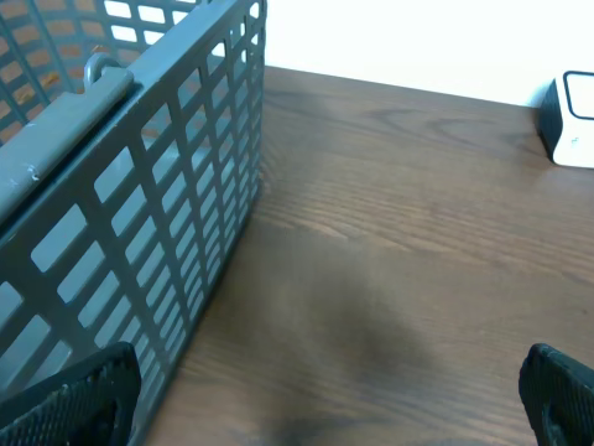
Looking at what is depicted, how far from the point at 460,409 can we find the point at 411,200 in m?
0.24

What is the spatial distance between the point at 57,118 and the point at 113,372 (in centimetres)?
8.3

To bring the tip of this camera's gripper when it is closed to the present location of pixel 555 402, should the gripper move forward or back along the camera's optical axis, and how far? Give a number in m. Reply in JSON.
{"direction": "back", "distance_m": 0.017}

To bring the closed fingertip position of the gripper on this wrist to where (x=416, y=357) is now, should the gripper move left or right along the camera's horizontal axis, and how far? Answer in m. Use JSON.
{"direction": "right", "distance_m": 0.104}

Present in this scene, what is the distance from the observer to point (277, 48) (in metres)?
0.67

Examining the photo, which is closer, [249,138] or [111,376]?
[111,376]

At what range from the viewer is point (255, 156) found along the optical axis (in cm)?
40.2

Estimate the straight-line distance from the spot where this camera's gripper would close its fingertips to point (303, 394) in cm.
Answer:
27.3

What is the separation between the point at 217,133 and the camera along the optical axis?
0.28m

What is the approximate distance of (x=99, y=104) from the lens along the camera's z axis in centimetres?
13.5

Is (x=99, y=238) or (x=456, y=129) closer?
(x=99, y=238)

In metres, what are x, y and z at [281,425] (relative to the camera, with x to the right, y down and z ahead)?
(-0.012, 0.165, 0.328)

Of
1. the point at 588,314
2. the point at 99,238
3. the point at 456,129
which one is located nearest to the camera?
the point at 99,238

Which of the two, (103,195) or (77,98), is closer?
(77,98)

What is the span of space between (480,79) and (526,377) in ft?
2.10

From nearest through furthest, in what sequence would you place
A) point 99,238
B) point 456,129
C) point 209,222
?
point 99,238 → point 209,222 → point 456,129

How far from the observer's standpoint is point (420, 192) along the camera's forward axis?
19.61 inches

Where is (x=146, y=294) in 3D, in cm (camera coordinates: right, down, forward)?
(-8.7, 4.1, 24.0)

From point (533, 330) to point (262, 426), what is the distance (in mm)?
273

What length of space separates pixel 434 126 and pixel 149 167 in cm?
49.2

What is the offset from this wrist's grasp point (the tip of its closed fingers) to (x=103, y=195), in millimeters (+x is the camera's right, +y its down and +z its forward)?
(-91, -46, 88)

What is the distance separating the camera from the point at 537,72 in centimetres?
58.6

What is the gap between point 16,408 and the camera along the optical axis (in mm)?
69

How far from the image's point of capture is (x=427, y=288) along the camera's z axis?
0.41 metres

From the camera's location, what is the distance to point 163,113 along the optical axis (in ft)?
0.72

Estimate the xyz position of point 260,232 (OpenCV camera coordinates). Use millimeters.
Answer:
(-40, 10, 457)

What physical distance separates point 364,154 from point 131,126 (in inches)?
16.54
